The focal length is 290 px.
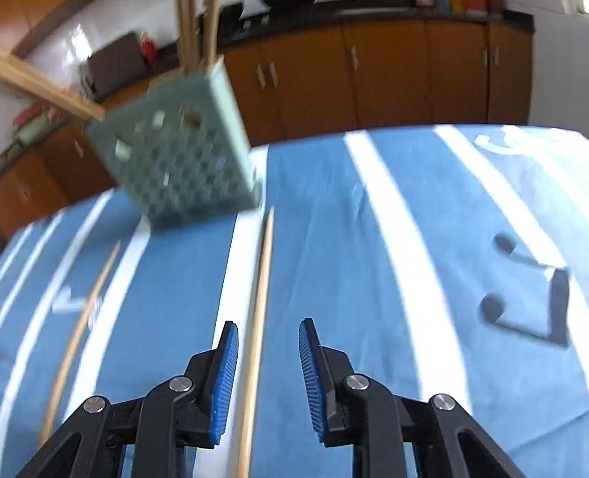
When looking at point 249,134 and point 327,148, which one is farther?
point 249,134

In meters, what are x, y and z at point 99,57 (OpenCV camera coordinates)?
(-1.299, -1.305, 1.367)

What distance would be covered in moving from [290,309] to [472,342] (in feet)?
0.42

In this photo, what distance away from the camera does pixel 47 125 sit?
1.40 metres

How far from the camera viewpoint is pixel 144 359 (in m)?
0.19

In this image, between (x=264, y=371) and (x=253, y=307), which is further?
(x=253, y=307)

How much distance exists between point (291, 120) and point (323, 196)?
4.039ft

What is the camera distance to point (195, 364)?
3.42 inches

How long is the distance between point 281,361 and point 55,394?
0.701ft

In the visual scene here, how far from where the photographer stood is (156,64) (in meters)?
1.15

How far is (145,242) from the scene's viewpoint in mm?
293

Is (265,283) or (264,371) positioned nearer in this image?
(264,371)

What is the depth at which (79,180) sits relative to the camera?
1483 mm

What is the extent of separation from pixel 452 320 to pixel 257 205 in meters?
0.20

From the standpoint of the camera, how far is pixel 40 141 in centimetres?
123.8

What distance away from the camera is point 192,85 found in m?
0.19

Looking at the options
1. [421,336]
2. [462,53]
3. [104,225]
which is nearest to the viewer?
[421,336]

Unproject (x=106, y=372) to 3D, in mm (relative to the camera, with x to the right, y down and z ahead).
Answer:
(-151, 108, 180)

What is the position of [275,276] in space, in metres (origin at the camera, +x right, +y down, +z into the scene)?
(-0.015, 0.029, 0.223)

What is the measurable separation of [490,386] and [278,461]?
133 mm

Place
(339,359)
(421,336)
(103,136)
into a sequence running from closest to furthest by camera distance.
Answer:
1. (339,359)
2. (421,336)
3. (103,136)

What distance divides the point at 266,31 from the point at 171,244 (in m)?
1.22

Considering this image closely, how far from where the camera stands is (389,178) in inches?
11.30
